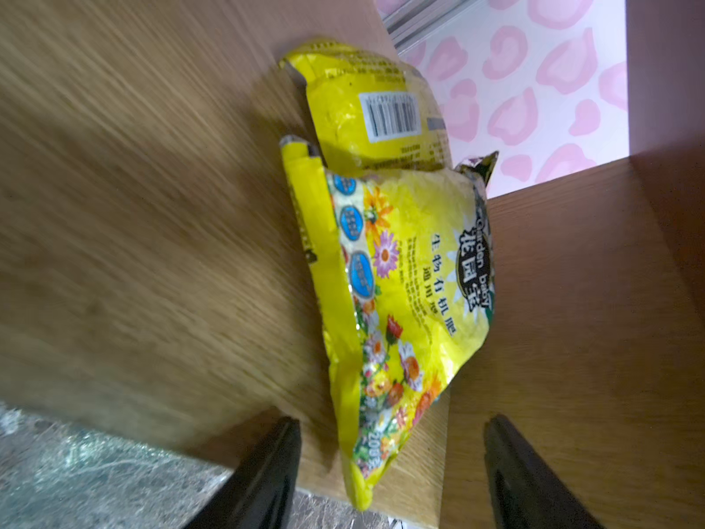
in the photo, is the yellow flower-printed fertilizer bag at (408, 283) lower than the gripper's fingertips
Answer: No
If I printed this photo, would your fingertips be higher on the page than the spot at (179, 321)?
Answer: No
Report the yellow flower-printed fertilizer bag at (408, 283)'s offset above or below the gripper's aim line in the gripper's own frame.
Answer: 3.1 cm up
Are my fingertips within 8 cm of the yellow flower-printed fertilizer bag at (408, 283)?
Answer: Yes
